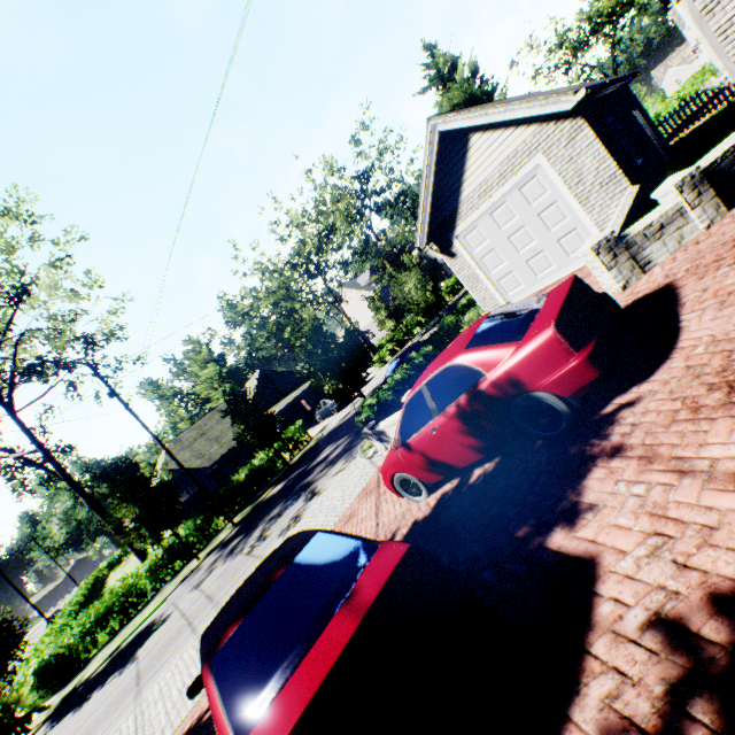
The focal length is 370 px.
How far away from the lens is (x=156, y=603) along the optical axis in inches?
711

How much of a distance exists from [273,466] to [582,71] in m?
62.4

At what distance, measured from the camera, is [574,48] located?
4581cm

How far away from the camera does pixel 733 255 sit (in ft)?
14.5

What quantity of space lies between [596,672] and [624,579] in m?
0.62

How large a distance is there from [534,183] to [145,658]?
1965cm

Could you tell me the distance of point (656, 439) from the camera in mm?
3176

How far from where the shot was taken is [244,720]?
2.31m

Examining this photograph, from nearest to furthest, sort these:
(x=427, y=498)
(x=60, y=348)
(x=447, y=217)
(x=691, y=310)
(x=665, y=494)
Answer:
1. (x=665, y=494)
2. (x=691, y=310)
3. (x=427, y=498)
4. (x=447, y=217)
5. (x=60, y=348)

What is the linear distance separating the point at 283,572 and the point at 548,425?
3317 mm

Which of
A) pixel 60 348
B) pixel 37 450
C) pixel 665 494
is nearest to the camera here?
pixel 665 494

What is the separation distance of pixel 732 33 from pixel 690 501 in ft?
31.9

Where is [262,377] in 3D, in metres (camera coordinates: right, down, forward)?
(-11.19, 1.04, 39.12)

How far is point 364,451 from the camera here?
14.9 m

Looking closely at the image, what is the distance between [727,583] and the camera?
2031 mm

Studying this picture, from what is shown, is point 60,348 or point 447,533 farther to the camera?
point 60,348

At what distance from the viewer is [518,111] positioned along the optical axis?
9.08 m

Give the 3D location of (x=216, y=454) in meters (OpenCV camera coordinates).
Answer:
(-14.07, 8.08, 34.25)

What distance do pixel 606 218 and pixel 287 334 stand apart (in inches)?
473

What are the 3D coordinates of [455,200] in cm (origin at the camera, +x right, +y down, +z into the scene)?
(278, -529, 1163)

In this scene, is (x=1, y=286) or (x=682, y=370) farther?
(x=1, y=286)

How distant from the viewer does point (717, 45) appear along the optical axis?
8164 mm
